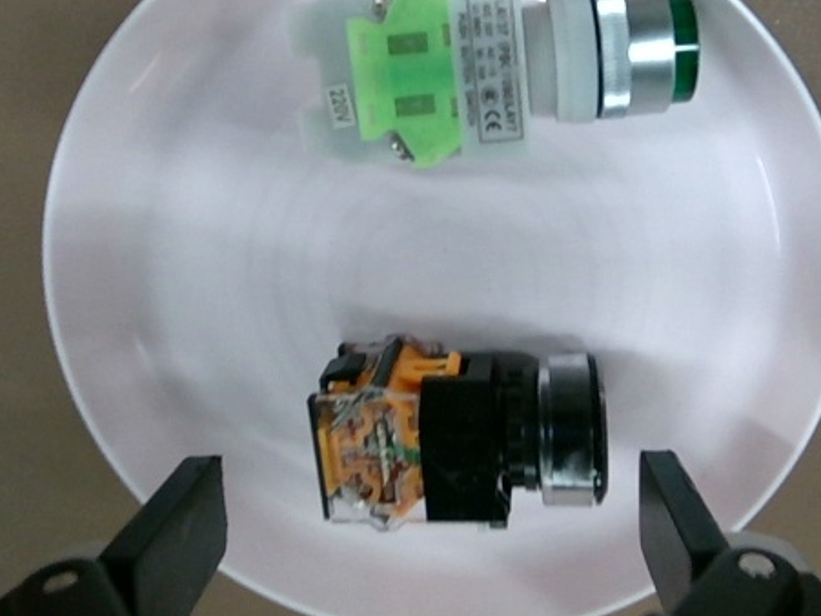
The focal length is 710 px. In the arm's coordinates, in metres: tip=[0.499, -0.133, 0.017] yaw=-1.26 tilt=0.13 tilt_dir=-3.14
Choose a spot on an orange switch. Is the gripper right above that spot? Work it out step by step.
Orange switch: pixel (456, 434)
Spot straight below the gripper: (430, 465)
Error right in the image ≈ 0.007 m
Error up in the image ≈ 0.011 m
Image right, in the arm's axes = (cos(yaw), sin(yaw)) = (cos(-1.26), sin(-1.26)) = (0.306, -0.952)
Image up, in the arm's axes = (-sin(yaw), cos(yaw)) = (0.952, 0.306)
Move = error right * image right + error up * image up = 0.007 * (0.306, -0.952) + 0.011 * (0.952, 0.306) = (0.013, -0.003) m
Target = tip + move = (0.499, -0.133) + (0.013, -0.003) = (0.512, -0.136) m
Length of the move = sqrt(0.013^2 + (-0.003)^2) = 0.013 m
Lined up (within 0.02 m)? 0.013 < 0.02, so yes
